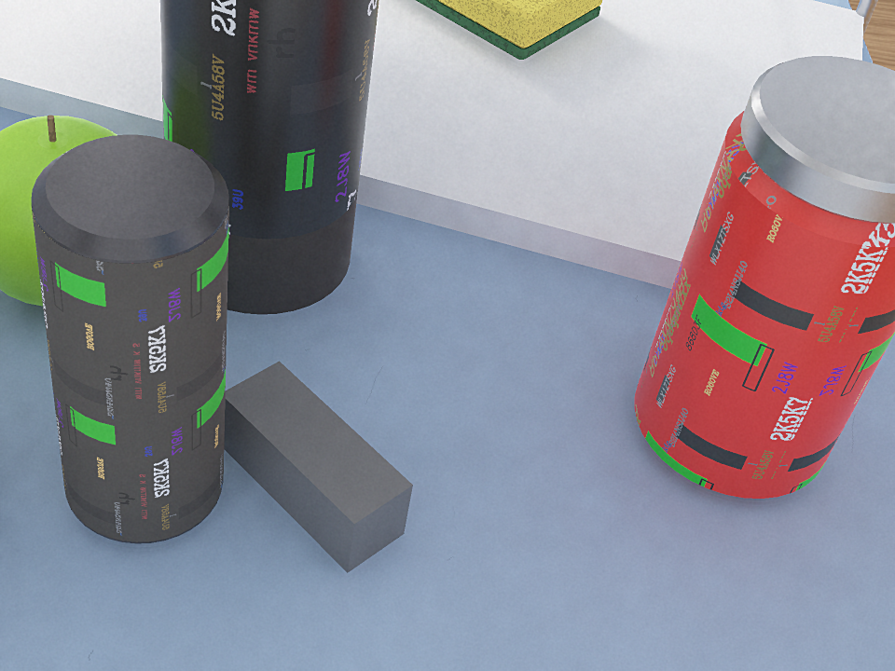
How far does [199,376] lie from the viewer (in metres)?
0.385

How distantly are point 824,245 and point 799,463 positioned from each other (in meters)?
0.105

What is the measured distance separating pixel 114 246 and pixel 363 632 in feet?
0.513

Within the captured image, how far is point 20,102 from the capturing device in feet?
1.906

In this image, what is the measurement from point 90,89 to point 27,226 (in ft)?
0.463

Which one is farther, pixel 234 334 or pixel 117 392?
pixel 234 334

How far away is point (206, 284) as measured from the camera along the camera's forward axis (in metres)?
0.362

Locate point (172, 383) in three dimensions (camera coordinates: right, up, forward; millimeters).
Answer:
(-80, -14, 378)

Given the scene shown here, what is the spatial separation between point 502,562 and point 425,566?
27mm

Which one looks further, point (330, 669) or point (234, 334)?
point (234, 334)

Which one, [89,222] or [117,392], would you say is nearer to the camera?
[89,222]

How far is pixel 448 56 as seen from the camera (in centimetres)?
63.5

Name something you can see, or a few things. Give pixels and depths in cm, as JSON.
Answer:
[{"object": "block", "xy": [315, 466], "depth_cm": 43.1}]

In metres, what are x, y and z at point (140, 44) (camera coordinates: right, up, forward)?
(-0.144, 0.136, 0.607)

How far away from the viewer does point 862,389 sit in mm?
451

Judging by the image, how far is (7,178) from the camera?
18.03 inches

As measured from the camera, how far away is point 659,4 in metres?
0.698

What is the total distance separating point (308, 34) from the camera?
428 mm
